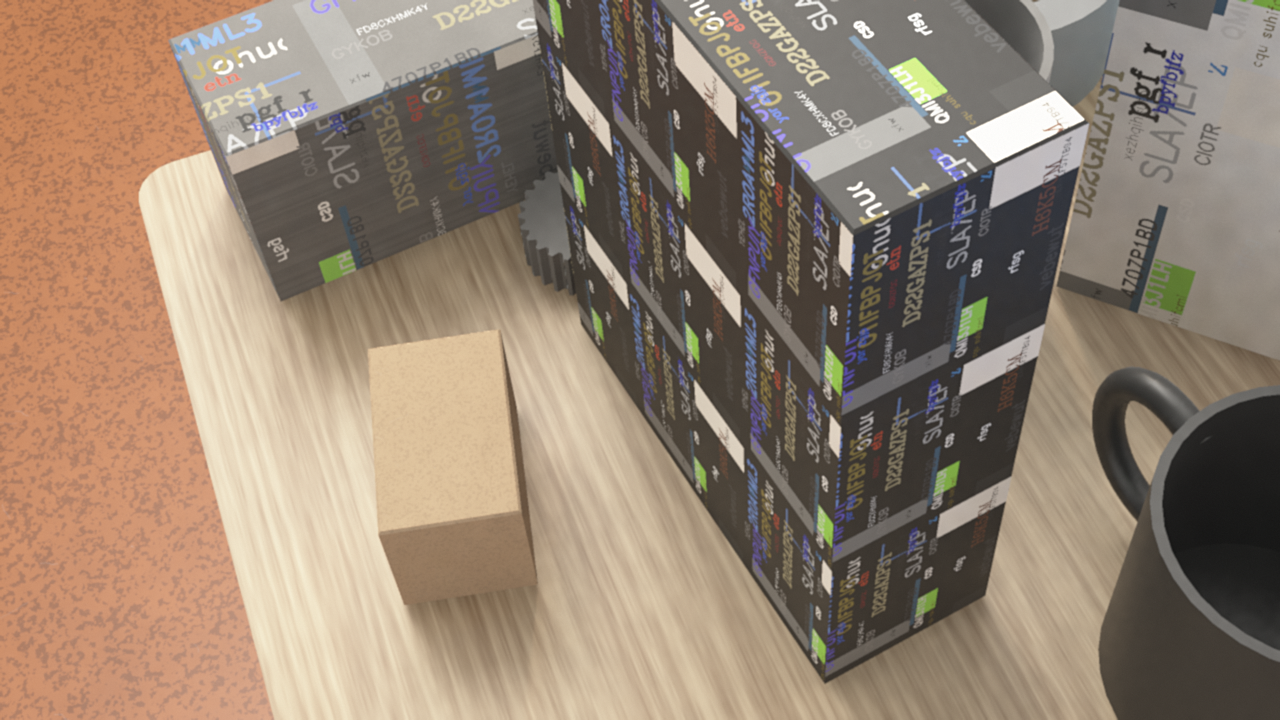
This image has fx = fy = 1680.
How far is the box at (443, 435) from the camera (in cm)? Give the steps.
Actual size: about 8.1 cm
Endpoints: (432, 339), (462, 595)
Apparent size = sqrt((462 - 432)^2 + (595 - 339)^2) = 258 px
Distance = focal length * actual size / apparent size = 1680 * 8.1 / 258 = 52.7 cm
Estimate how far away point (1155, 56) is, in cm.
49.2
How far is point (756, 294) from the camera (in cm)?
40.7
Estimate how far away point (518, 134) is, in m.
0.601
